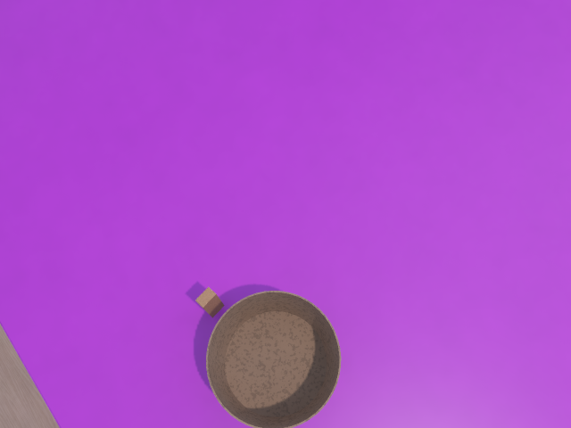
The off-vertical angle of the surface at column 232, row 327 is 11 degrees.
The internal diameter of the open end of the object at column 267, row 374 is 4.3 inches.
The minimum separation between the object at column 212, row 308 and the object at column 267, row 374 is 0.7 inches.
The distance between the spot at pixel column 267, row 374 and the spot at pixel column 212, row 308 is 3.2 inches.
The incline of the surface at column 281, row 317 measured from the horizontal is 0 degrees.
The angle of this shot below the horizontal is 70 degrees.
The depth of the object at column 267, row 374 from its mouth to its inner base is 2.3 inches.
